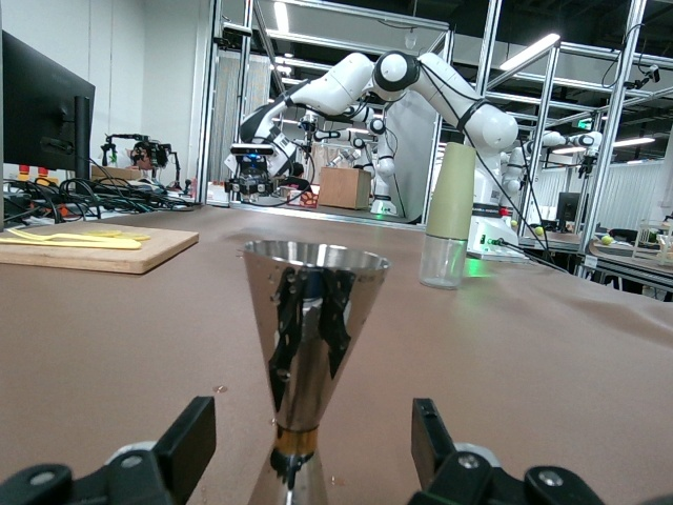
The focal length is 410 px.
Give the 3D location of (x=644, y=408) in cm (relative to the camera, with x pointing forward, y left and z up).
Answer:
(31.0, -23.3, -11.7)

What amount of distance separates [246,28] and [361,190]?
1882mm

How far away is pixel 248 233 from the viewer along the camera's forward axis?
1.08 m

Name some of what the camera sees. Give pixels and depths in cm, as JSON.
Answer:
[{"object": "jigger", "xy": [315, 316], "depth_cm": 11.2}]

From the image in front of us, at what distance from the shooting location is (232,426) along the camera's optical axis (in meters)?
0.23

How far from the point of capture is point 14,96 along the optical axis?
105.5 cm

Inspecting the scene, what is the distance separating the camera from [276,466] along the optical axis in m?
0.14

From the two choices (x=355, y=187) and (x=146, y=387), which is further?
(x=355, y=187)

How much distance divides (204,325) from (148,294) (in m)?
0.12

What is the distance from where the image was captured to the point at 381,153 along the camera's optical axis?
3.15 meters

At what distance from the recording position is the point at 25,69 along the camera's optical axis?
1.09 m

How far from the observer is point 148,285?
0.48 metres

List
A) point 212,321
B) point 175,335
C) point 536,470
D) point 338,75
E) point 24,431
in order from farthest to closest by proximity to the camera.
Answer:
point 338,75 > point 212,321 > point 175,335 > point 24,431 > point 536,470

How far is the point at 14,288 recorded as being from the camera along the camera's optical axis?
0.41 m

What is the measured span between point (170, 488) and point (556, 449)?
223 millimetres

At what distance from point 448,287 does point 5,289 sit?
0.57 meters

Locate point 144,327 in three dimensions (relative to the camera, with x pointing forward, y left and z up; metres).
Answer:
(0.351, 0.169, -0.061)

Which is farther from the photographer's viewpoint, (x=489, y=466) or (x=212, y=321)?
(x=212, y=321)
